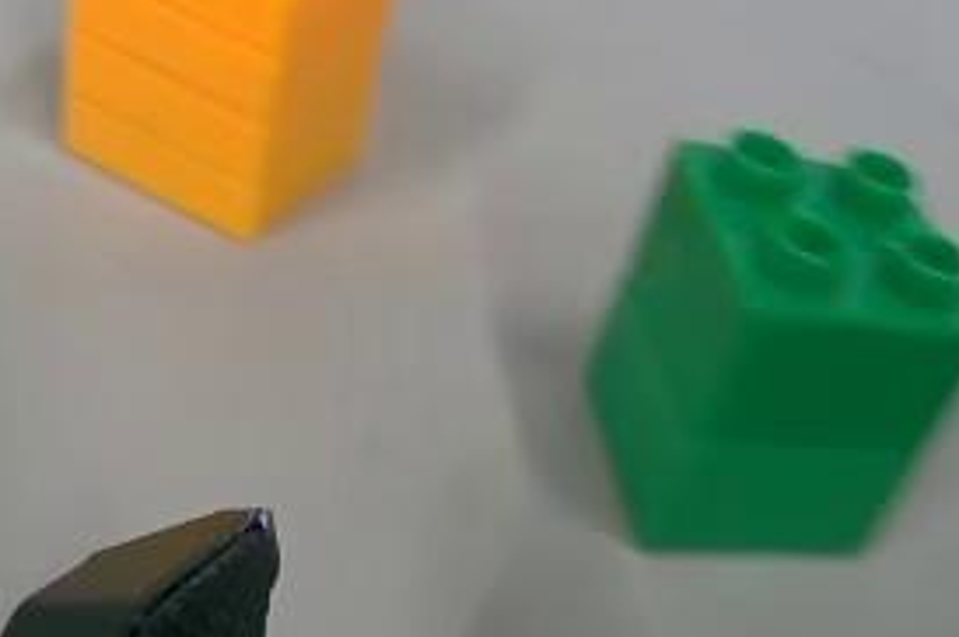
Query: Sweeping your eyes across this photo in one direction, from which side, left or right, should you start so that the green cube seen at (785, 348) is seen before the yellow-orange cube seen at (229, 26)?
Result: right
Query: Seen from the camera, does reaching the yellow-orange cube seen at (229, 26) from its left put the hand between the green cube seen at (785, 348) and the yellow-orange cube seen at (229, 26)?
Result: no
